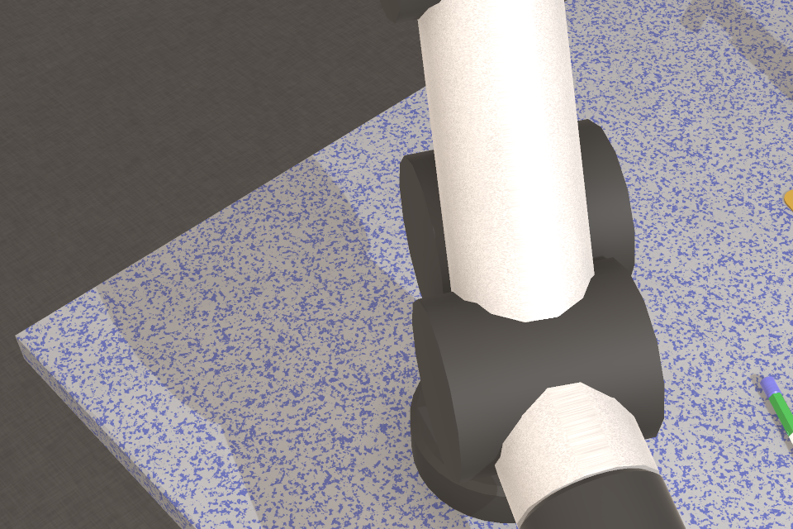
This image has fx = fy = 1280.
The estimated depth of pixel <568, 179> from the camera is 0.564 m.
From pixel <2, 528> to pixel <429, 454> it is 1.162 m.
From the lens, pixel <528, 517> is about 0.544 m away.
